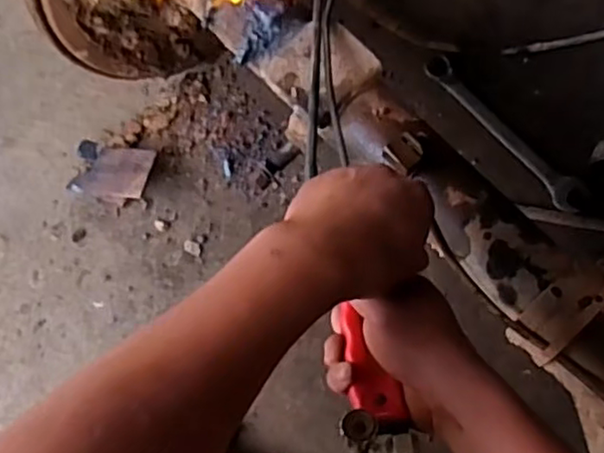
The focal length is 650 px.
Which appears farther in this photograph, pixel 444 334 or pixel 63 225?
pixel 63 225

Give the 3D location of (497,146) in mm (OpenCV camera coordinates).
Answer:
(230, -93, 751)

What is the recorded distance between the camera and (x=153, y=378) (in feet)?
0.986

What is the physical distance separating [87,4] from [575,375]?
1.825ft

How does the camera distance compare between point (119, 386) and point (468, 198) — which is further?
point (468, 198)

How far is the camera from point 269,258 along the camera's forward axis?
0.349m

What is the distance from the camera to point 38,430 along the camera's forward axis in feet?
0.925

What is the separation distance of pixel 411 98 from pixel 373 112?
227 millimetres

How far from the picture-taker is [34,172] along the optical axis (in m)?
0.835

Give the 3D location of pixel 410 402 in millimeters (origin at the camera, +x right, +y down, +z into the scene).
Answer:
(70, 112, 403)

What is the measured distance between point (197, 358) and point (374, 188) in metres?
0.155

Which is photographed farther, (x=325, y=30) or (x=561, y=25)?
(x=561, y=25)

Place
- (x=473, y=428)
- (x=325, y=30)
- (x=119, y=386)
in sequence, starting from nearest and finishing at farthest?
(x=119, y=386)
(x=473, y=428)
(x=325, y=30)

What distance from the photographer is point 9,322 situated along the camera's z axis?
0.791 metres

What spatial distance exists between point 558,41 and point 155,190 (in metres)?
0.510

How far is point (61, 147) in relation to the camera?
84.4 centimetres

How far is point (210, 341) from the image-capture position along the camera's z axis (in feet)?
1.027

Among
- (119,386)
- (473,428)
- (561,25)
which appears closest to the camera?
(119,386)

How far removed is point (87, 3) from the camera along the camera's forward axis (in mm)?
669

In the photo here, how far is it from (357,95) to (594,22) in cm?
37.6

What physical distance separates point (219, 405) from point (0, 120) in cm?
65.7

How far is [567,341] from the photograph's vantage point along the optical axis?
1.635 ft

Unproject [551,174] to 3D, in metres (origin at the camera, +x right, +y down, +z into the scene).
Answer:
(0.291, -0.061, 0.735)
